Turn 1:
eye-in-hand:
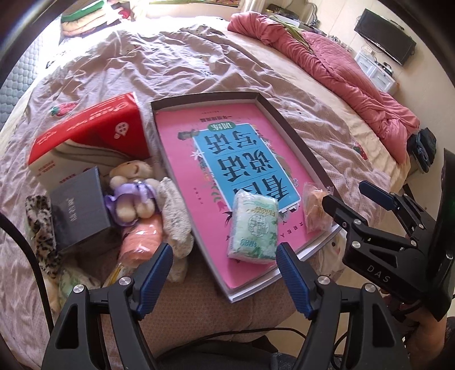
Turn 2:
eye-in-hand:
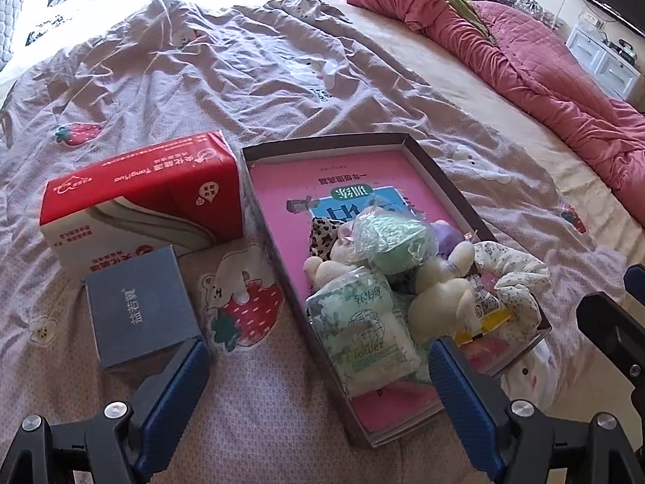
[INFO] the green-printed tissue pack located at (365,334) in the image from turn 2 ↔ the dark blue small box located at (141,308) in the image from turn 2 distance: 14.9 cm.
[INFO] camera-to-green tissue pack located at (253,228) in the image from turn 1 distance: 18.2 cm.
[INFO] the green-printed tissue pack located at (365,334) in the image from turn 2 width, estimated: 6.1 cm.
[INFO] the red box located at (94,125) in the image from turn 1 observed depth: 14.9 cm.
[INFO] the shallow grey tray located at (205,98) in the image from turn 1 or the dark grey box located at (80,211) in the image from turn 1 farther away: The shallow grey tray.
